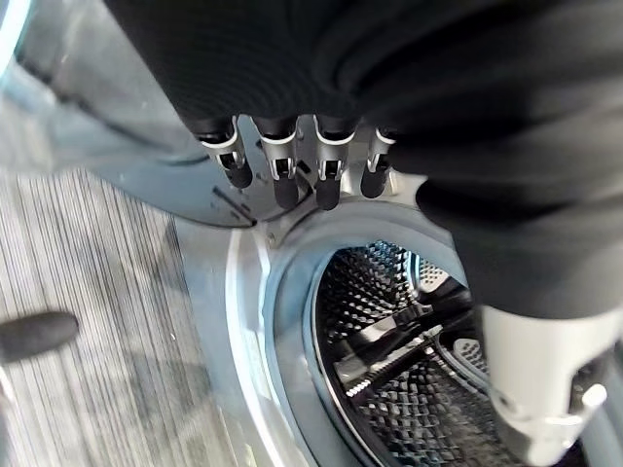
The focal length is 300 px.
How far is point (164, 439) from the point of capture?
0.53m

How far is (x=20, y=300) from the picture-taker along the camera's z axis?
438mm

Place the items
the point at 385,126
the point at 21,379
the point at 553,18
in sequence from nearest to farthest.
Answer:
1. the point at 553,18
2. the point at 385,126
3. the point at 21,379

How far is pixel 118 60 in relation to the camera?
0.691 feet

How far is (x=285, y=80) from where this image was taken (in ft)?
0.23

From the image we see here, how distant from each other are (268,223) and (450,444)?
550 mm

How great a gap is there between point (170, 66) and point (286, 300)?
0.31 meters

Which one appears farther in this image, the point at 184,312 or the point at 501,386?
the point at 184,312

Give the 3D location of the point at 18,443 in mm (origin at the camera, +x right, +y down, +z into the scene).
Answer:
(-422, 270, 423)

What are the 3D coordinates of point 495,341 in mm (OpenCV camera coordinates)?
(41, 21, 71)

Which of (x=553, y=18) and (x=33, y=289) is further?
(x=33, y=289)

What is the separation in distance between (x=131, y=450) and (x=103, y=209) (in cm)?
39.9

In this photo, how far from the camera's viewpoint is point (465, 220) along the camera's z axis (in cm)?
6.1

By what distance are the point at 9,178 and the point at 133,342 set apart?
30.3cm

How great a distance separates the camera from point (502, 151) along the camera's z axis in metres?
0.05

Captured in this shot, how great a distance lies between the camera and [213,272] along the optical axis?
17.85 inches

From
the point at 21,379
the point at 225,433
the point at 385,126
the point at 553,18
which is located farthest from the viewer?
the point at 225,433

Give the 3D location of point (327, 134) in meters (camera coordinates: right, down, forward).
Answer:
(0.004, -0.049, 0.126)

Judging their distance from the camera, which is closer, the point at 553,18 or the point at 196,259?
the point at 553,18

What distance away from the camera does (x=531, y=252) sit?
54 millimetres

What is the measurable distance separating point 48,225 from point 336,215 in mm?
474

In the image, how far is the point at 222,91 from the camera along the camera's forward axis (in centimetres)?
7.5

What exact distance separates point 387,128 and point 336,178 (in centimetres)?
9.4
